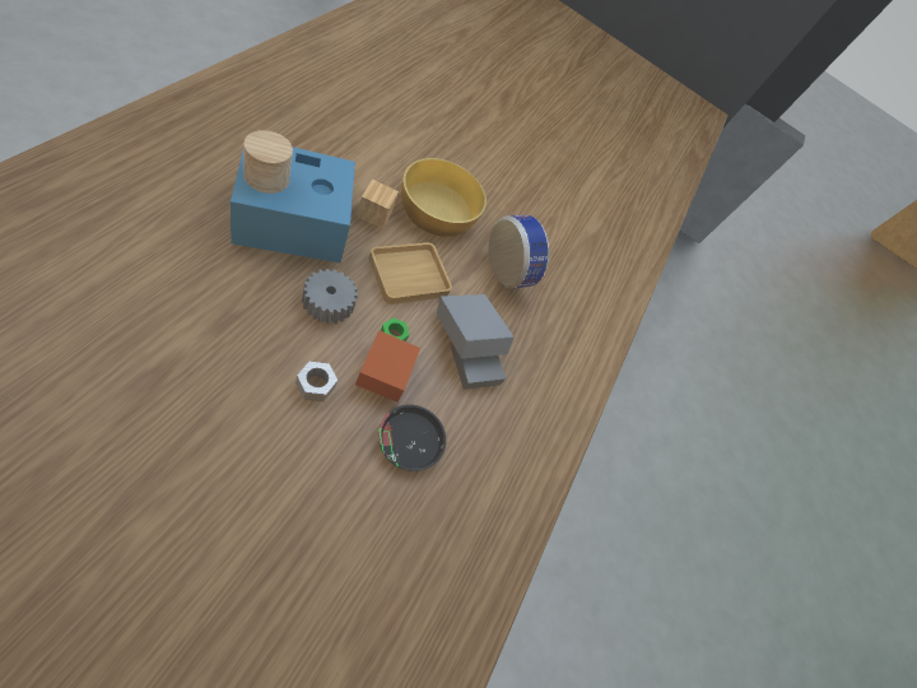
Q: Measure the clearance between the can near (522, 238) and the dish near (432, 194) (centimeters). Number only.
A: 2.3
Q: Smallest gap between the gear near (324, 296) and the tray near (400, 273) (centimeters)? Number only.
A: 3.3
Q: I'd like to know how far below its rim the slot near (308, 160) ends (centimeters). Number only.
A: 1.2
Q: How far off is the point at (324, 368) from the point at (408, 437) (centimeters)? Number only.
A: 10.3
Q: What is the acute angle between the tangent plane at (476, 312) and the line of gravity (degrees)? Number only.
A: 70
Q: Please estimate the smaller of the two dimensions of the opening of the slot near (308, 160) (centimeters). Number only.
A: 1.4
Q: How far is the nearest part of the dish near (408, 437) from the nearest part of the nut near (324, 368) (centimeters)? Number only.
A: 5.6
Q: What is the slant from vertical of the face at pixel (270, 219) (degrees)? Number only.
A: 0
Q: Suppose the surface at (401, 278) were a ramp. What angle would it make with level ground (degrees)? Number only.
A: 0
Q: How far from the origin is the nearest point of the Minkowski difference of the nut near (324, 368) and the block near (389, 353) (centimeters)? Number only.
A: 2.0
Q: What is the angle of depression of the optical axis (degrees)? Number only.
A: 53
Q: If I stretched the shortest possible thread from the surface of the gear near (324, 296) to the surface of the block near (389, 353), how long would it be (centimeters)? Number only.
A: 3.8
